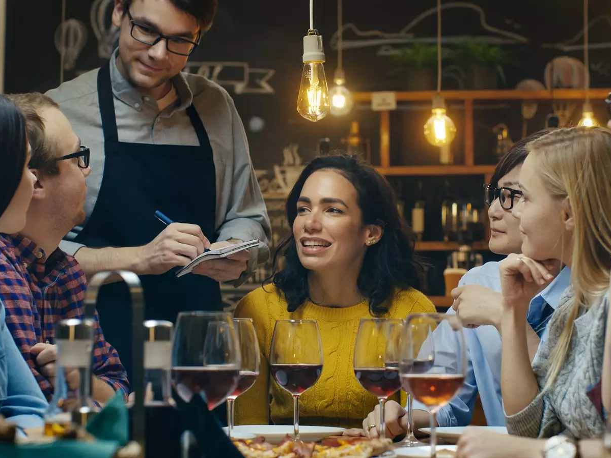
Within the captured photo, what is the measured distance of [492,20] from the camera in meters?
5.74

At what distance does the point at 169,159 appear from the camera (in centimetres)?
275

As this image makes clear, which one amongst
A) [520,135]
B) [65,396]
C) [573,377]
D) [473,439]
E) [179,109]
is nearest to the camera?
[65,396]

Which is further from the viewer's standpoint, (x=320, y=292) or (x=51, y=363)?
(x=320, y=292)

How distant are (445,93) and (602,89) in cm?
106

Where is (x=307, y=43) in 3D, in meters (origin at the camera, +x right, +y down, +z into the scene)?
(0.01, -0.50, 2.21)

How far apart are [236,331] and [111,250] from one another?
1272mm

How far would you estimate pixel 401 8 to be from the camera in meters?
5.77

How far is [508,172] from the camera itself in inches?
101

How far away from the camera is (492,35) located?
5.74 meters

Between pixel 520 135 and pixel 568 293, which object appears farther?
pixel 520 135

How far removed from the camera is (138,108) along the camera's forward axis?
271cm

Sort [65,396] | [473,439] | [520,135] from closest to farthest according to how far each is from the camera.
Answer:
[65,396] → [473,439] → [520,135]

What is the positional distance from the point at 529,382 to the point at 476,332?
0.65 m

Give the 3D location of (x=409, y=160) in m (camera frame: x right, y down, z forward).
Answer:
(0.74, -0.49, 5.81)

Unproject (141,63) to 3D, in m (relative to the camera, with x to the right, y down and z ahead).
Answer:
(-0.51, -0.51, 2.59)

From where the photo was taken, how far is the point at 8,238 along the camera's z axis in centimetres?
203

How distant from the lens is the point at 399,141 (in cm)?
581

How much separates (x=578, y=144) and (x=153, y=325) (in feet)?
3.69

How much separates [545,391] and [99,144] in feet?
5.46

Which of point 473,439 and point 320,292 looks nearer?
point 473,439

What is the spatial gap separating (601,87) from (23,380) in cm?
498

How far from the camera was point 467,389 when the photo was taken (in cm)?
220
